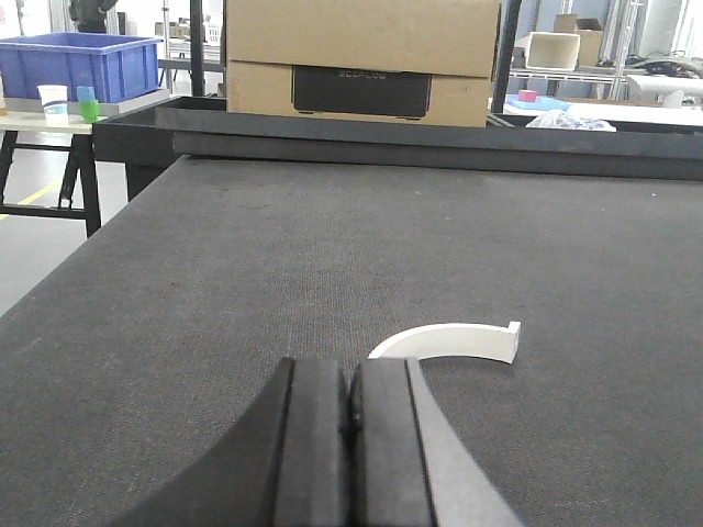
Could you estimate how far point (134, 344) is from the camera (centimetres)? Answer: 39.7 cm.
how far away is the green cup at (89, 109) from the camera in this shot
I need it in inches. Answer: 51.3 in.
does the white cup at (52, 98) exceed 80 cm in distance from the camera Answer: Yes.
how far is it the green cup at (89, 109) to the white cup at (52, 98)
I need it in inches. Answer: 3.8 in.
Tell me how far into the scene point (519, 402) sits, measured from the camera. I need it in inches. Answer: 14.1 in.
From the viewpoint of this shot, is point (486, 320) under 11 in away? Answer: No.
